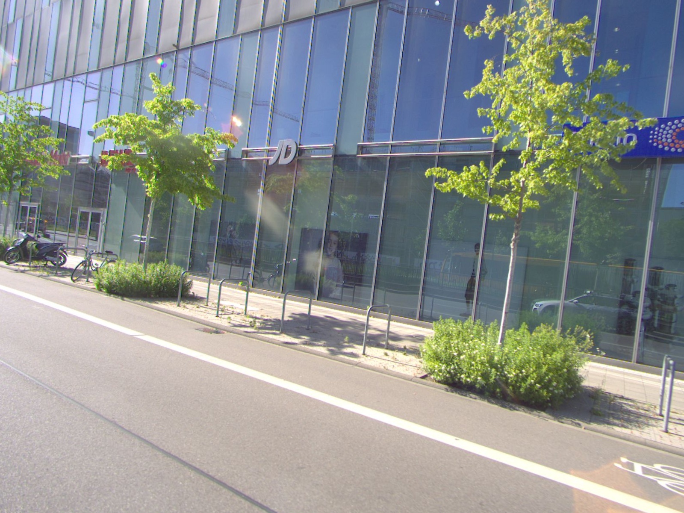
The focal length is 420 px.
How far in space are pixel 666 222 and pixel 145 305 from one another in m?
11.7

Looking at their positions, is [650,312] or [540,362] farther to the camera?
[650,312]

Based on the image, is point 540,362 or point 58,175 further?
point 58,175

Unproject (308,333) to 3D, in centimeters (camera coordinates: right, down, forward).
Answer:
(-72, 159, 902)

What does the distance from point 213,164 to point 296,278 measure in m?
4.62

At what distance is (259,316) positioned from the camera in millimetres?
10687

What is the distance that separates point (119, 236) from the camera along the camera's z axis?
1987cm

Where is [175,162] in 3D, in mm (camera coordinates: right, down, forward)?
(-4387, -2389, 11518)

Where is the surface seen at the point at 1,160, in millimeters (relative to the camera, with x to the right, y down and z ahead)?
(-13369, -3611, 17487)

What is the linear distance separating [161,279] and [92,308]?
269 cm

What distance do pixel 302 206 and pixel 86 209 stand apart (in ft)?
42.2

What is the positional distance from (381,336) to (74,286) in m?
8.95

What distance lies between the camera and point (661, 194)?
27.9 feet

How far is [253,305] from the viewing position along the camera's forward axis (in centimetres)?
1254

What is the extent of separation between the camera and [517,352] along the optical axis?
237 inches

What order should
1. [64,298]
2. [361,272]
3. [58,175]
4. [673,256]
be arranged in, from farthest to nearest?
[361,272], [58,175], [64,298], [673,256]

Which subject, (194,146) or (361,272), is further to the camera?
(361,272)

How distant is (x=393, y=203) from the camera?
12.3 m

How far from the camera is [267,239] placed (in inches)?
587

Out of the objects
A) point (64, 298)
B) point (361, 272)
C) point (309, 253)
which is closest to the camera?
point (64, 298)

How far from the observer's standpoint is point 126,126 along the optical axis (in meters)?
11.1

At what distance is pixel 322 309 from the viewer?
12918mm

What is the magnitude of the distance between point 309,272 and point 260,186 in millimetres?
3350
